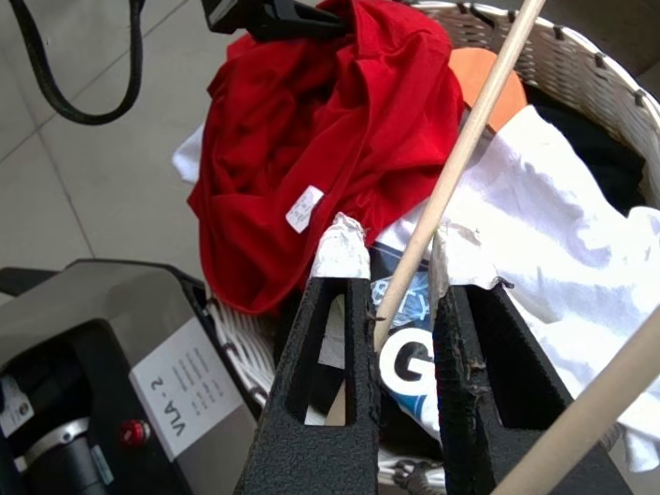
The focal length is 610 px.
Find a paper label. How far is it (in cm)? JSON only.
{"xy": [189, 398], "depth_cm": 56.7}
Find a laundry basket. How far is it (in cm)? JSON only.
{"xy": [567, 68], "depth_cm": 44.5}
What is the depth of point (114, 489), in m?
0.59
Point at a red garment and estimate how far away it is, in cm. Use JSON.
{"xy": [334, 113], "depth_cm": 39.7}
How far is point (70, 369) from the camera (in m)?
0.67
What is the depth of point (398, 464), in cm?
39.9
